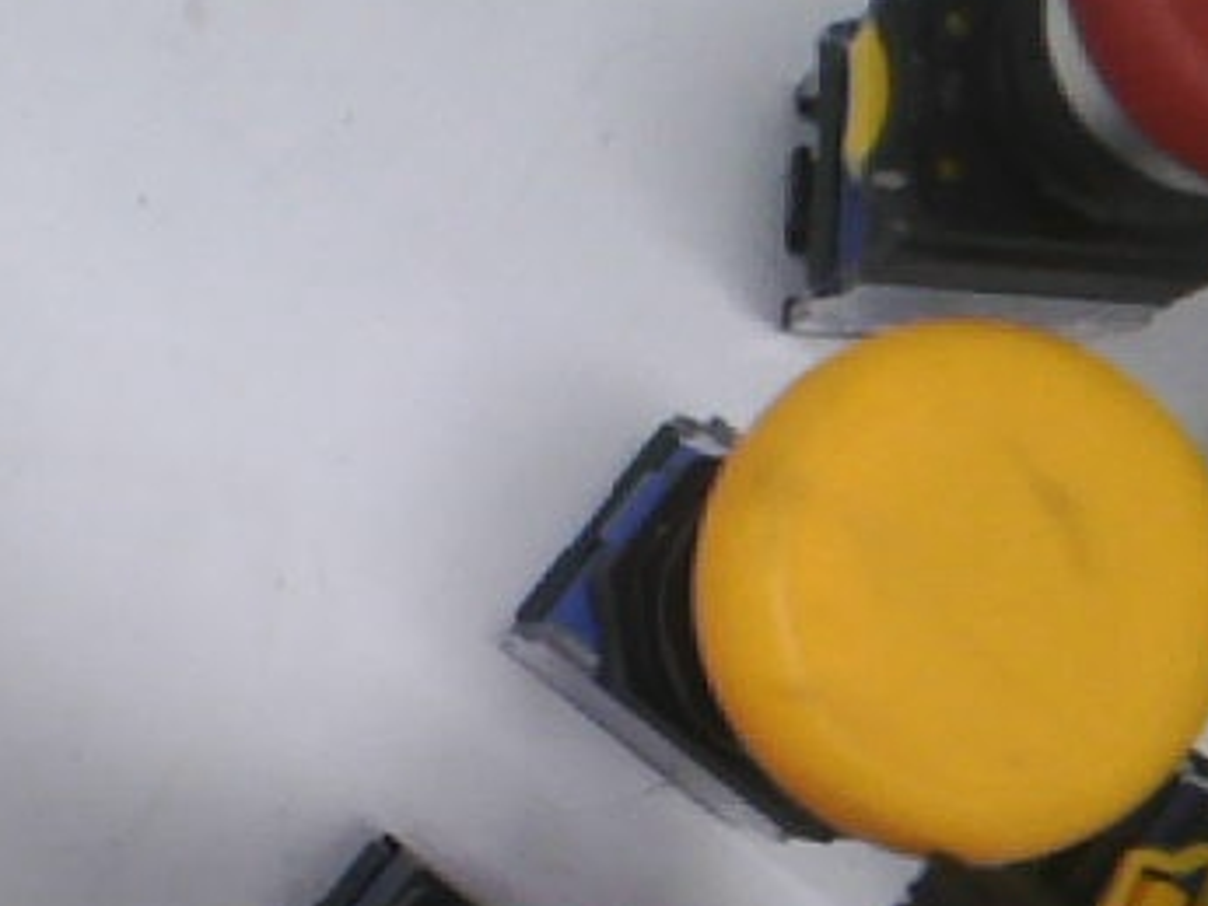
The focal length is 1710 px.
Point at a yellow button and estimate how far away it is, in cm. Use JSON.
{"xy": [968, 557], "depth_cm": 11.9}
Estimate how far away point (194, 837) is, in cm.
18.8
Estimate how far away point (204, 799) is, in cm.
18.8
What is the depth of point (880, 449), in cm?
12.0
